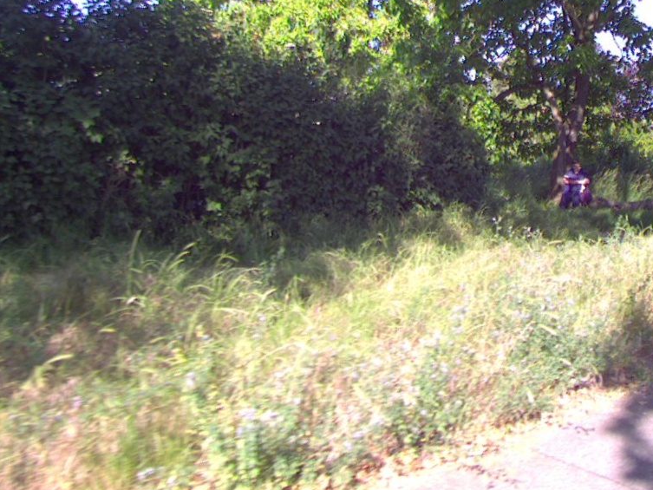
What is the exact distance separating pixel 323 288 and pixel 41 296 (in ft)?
6.47

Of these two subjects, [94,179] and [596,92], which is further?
[596,92]

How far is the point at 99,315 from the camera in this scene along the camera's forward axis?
541cm

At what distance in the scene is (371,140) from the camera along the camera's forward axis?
11586 millimetres

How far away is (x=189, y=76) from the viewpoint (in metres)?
10.7

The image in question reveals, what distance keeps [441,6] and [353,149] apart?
7.75m

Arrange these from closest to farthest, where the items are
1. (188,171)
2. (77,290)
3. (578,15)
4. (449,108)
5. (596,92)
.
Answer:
(77,290), (188,171), (449,108), (578,15), (596,92)

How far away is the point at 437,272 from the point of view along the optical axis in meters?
5.89

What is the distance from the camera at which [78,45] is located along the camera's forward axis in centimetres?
999

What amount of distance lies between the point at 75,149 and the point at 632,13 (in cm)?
1989

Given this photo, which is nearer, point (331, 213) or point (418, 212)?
point (331, 213)

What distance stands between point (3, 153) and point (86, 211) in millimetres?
1029

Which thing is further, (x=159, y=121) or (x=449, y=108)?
(x=449, y=108)

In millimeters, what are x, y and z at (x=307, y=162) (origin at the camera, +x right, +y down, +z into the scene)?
(-231, -1038, 11316)

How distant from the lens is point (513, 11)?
943 inches

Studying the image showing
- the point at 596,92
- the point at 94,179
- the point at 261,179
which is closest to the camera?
the point at 94,179

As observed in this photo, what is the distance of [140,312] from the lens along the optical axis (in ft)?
17.0

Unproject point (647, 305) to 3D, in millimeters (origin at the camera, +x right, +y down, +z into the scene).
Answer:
(2403, 440, 6241)

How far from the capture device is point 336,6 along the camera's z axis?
3021cm

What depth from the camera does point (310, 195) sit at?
11534mm

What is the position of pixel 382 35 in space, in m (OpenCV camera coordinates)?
(2.09, -7.46, 31.42)

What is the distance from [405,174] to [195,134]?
11.0 feet

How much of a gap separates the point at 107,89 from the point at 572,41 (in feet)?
50.4
